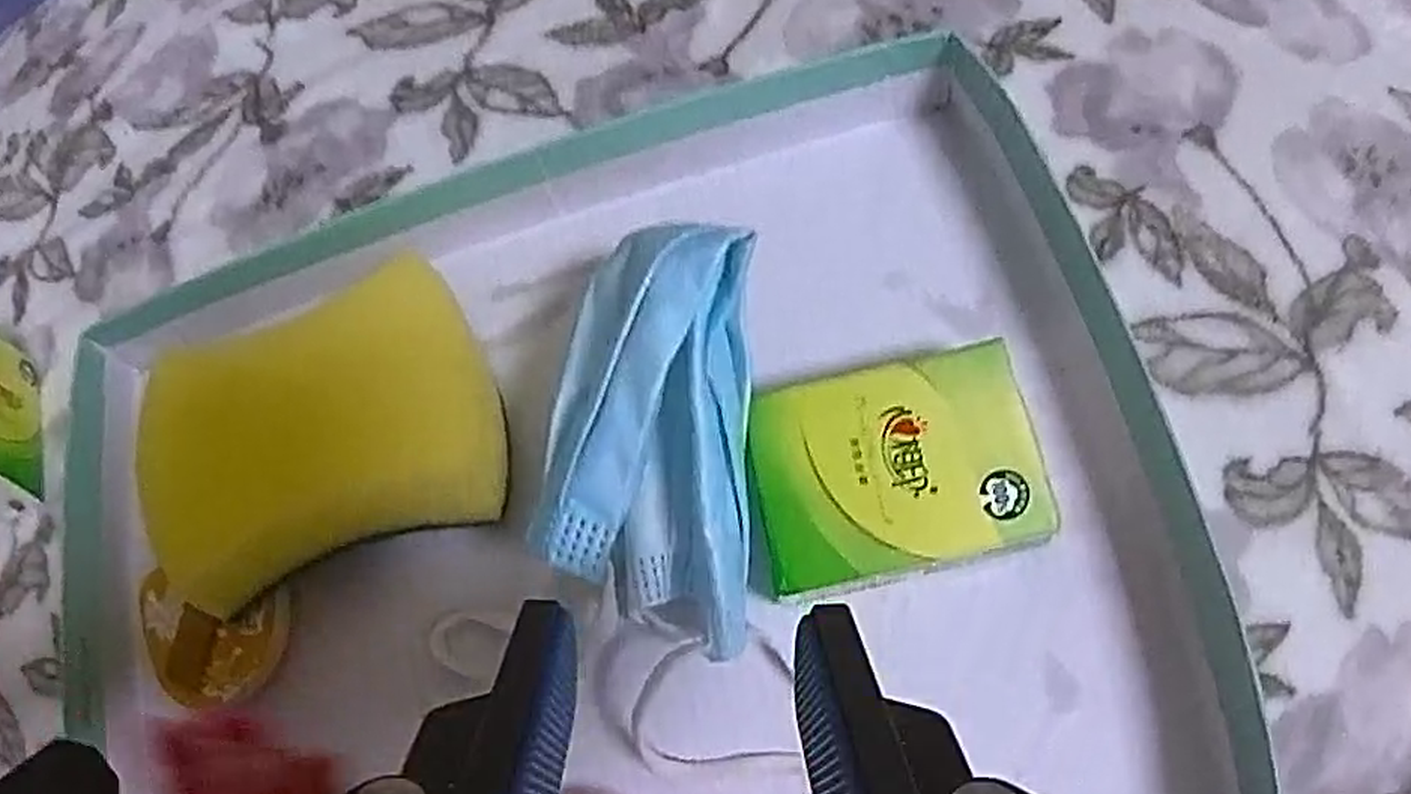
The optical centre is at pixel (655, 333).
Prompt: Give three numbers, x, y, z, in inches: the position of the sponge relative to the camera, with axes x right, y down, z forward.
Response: [-3.3, 0.4, 8.4]

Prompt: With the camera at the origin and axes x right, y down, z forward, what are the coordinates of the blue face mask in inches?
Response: [-0.2, 0.8, 7.3]

